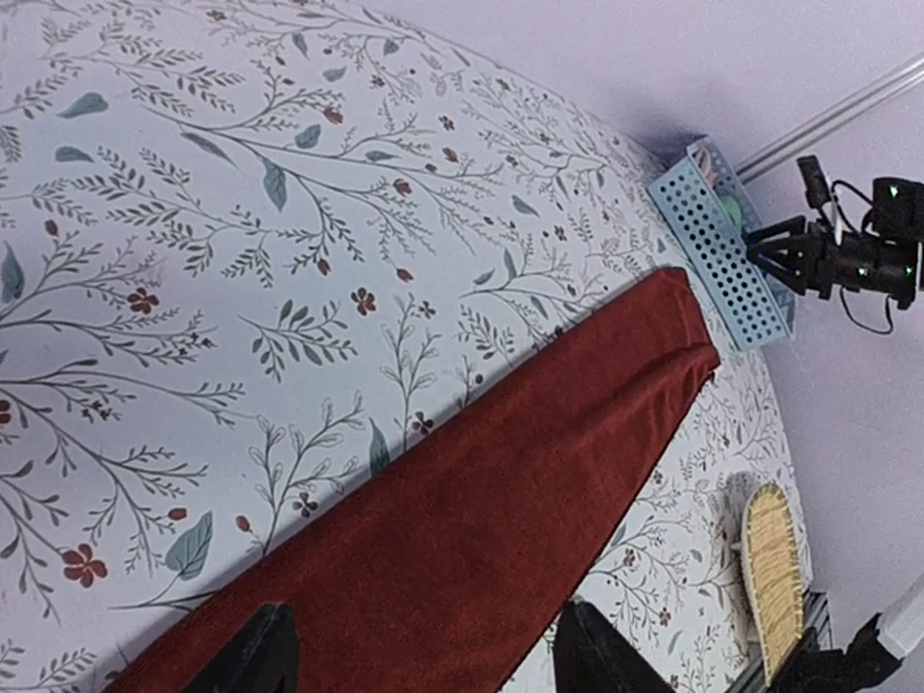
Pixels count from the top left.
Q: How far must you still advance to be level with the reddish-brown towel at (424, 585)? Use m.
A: 0.12
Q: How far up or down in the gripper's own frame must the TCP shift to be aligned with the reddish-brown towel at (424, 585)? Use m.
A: 0.13 down
